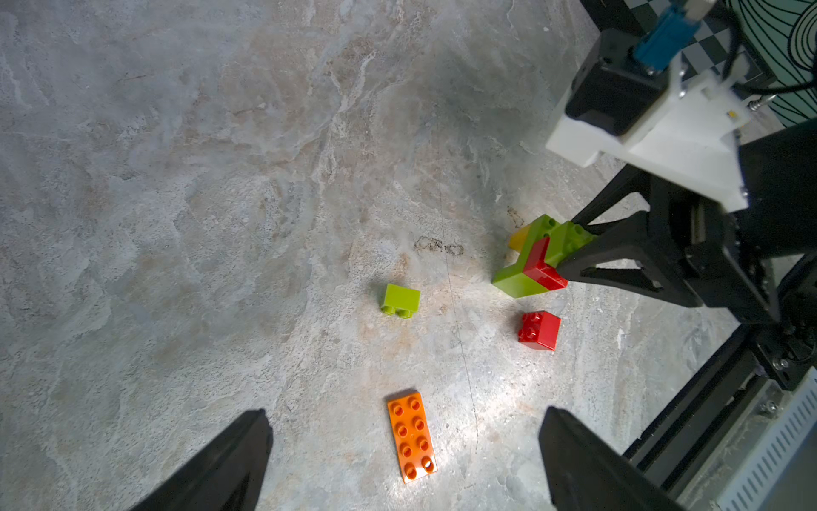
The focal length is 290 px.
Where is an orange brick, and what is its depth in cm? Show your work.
Position in the image: (407, 412)
Endpoints: (395, 441), (429, 434)
Span in the image = sqrt((429 - 395)^2 + (441 - 434)^2) = 35 px
Actual span: about 3.1 cm
Distance from the camera = focal length * actual span / span in the image = 290 * 3.1 / 35 = 25.7 cm
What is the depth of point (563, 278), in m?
0.254
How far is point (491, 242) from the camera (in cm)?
32.3
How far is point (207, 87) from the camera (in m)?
0.300
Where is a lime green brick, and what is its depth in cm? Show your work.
Position in the image: (401, 300)
Endpoints: (384, 297), (418, 306)
Span in the image = sqrt((418 - 384)^2 + (306 - 297)^2) = 35 px
Actual span: about 3.2 cm
Distance from the camera = focal length * actual span / span in the image = 290 * 3.2 / 35 = 26.5 cm
